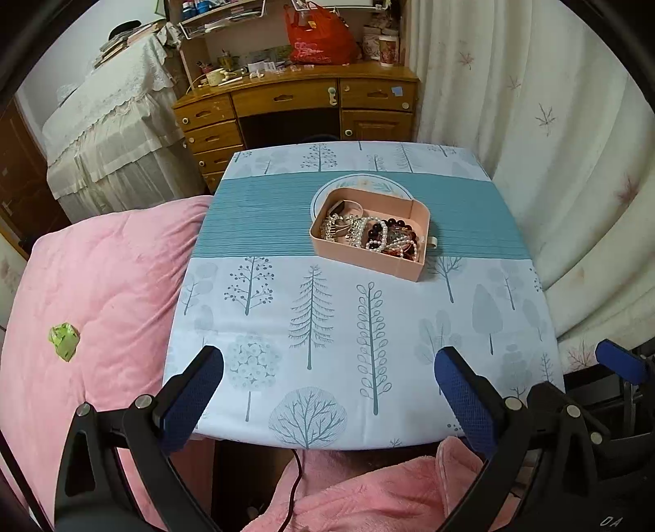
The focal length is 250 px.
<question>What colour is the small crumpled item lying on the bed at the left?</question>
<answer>The small crumpled item is green.</answer>
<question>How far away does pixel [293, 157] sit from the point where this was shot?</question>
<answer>roughly 56 cm</answer>
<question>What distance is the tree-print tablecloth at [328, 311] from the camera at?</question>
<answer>roughly 36 cm</answer>
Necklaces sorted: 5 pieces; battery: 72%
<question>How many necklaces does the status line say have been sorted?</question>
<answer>5 pieces</answer>
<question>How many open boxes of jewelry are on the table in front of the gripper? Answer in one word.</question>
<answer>One</answer>
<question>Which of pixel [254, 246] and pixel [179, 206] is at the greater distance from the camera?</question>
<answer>pixel [179, 206]</answer>
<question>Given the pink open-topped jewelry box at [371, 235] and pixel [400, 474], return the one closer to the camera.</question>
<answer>pixel [400, 474]</answer>
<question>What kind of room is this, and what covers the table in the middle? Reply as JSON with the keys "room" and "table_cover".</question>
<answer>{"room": "bedroom", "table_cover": "tablecloth printed with trees"}</answer>
